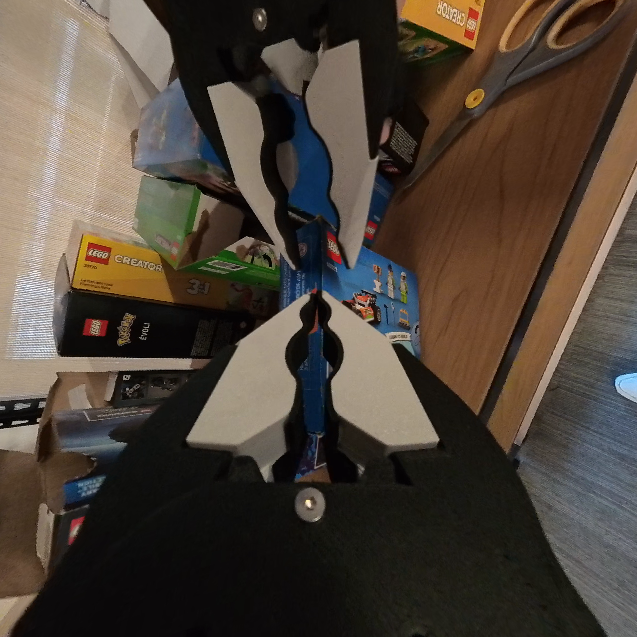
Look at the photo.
(1) Say the depth of the blue toy box at <372, 286>. Use a full sentence.
Solution: Judging by eye, the blue toy box at <372, 286> is 8.7in from the camera.
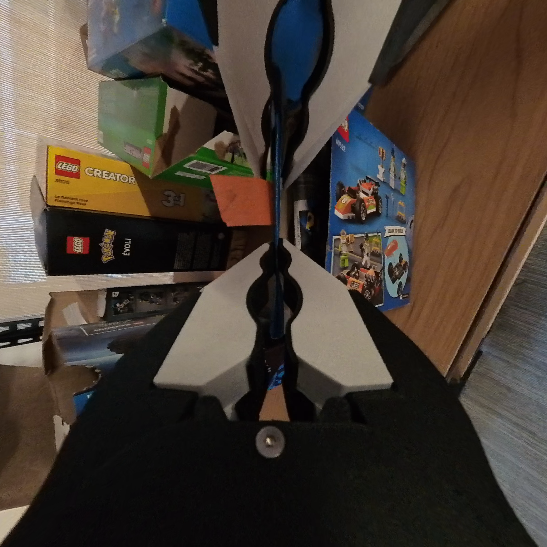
(2) Say the depth of the thin blue cardboard sheet at <276, 207>. Use a full sentence.
Solution: Judging by eye, the thin blue cardboard sheet at <276, 207> is 5.3in from the camera.
